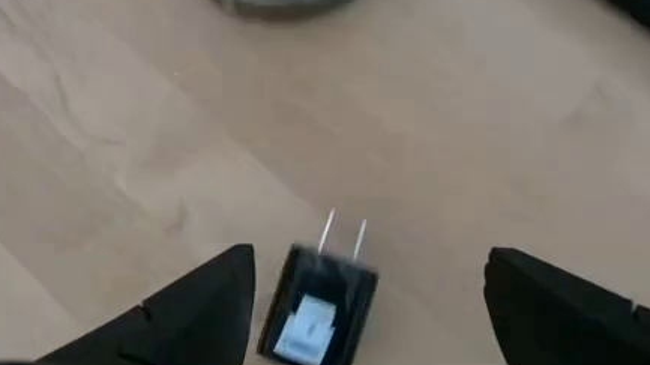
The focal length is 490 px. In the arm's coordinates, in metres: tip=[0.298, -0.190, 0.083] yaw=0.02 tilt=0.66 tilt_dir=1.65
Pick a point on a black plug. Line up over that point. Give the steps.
Black plug: at (318, 316)
Going straight down, the gripper lands at: (361, 282)
Offset right in the picture ≈ -0.014 m
Offset up in the picture ≈ -0.011 m
Picture right, in the arm's axes = (cos(yaw), sin(yaw)) = (cos(0.02), sin(0.02)) = (1.000, 0.020)
Picture up, in the arm's axes = (-sin(yaw), cos(yaw)) = (-0.020, 1.000)
Move = offset right · picture right + offset up · picture up = -0.014 · (1.000, 0.020) + (-0.011) · (-0.020, 1.000) = (-0.014, -0.011) m
Target = tip + move = (0.298, -0.190) + (-0.014, -0.011) = (0.284, -0.201) m
Length of the move = √((-0.014)² + (-0.011)²) = 0.018 m
Lined up to begin with (within 0.02 m)? 0.018 < 0.02, so yes
